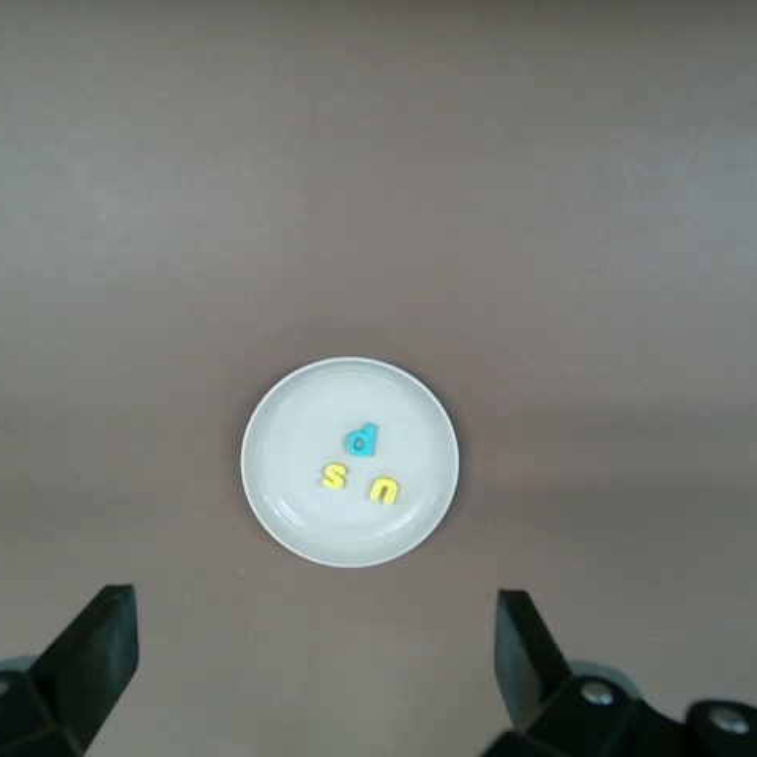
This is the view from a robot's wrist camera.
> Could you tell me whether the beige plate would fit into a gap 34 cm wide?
yep
